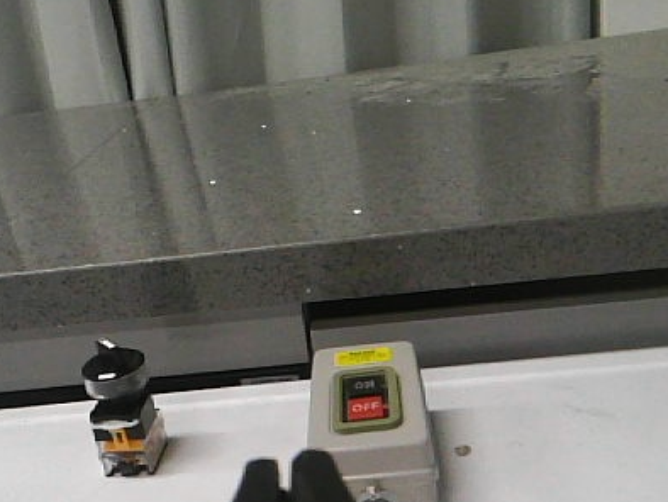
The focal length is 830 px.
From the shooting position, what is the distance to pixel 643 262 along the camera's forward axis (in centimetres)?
49.8

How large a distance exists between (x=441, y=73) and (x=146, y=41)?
374 mm

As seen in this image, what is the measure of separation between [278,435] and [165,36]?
2.389 ft

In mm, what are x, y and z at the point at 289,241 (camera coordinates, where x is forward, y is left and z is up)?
(508, 27, 6)

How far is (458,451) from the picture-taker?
17.57 inches

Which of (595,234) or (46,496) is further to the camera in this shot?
(595,234)

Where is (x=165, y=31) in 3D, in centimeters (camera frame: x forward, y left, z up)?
(107.2, 21.6, 28.0)

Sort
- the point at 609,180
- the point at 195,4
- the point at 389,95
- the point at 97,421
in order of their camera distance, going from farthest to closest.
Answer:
the point at 195,4 > the point at 389,95 > the point at 609,180 > the point at 97,421

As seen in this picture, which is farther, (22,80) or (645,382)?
(22,80)

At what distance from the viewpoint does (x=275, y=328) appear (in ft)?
1.75

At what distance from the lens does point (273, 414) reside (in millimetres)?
502

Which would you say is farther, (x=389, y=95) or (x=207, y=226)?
(x=389, y=95)

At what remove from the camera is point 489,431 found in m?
0.46

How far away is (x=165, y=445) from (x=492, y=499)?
19.2cm

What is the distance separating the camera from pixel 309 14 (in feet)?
3.55

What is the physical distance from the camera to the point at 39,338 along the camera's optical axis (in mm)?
530

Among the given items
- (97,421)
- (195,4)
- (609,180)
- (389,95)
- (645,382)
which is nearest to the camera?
(97,421)

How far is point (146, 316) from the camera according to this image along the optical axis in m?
0.52

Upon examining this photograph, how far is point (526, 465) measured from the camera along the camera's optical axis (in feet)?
1.41

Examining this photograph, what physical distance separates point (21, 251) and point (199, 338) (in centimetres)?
13.4

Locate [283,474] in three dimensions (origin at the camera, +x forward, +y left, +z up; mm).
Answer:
(390, 24, -105)

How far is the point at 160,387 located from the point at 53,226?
0.15 meters

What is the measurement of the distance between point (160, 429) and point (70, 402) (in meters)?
0.11
